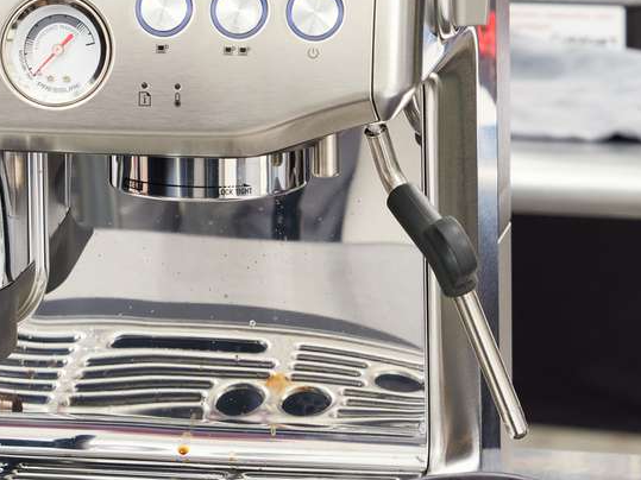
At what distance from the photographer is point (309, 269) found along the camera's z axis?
2.19 metres

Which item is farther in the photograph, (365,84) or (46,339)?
(46,339)

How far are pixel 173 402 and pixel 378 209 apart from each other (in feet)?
0.56

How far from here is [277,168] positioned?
2010 mm

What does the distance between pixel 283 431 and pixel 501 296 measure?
5.6 inches

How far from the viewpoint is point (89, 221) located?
7.30ft

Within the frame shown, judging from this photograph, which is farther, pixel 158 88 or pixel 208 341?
pixel 208 341

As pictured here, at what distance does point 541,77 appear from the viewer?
157 inches

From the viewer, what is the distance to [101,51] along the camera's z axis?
1898mm

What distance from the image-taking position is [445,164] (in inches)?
84.4

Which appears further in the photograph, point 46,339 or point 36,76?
point 46,339

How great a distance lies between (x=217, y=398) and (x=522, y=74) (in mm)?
1819

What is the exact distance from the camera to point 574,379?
249 inches

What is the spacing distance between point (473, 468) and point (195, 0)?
1.29ft

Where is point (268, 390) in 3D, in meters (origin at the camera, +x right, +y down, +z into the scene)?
(-0.03, 0.08, 2.22)

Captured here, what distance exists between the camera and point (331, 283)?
2187 mm

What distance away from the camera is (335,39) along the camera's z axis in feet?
6.10

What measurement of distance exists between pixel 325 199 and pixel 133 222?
12 centimetres

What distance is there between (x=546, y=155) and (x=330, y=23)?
1.95m

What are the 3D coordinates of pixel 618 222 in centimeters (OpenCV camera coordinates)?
(45, -3, 617)

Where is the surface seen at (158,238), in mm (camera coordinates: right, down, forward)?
(-89, -1, 2223)
